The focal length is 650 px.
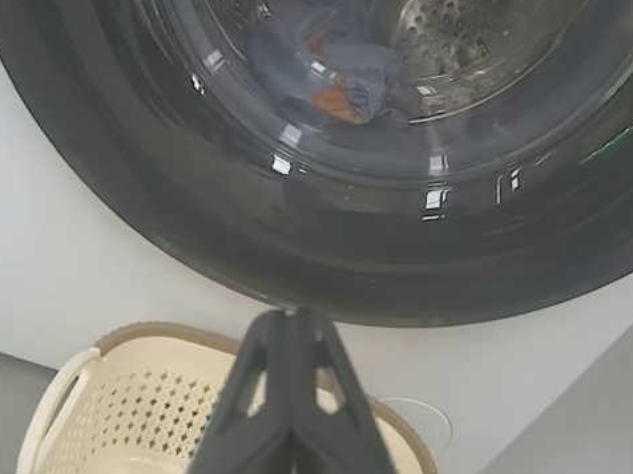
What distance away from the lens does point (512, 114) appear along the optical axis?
418 mm

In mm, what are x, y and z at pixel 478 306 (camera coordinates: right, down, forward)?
(114, 49, 449)

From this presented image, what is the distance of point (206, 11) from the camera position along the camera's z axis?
393 mm

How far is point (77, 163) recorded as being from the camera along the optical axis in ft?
1.37

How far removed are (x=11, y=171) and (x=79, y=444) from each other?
0.22m

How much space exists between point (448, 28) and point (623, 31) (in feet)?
0.32

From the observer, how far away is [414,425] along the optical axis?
60.4 centimetres

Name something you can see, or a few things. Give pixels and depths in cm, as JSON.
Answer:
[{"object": "perforated steel drum", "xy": [450, 12], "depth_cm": 38.9}]

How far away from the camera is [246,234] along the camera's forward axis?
44.0cm

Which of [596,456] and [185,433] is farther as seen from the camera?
[596,456]

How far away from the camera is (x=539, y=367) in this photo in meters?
0.55

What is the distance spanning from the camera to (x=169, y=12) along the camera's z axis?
389 mm

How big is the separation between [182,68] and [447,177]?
0.18m

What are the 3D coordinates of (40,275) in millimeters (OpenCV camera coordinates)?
(-220, 32, 519)

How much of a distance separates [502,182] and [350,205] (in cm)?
10.0

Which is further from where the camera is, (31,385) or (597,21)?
(31,385)

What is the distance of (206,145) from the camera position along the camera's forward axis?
41.8 centimetres

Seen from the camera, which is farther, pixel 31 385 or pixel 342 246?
pixel 31 385
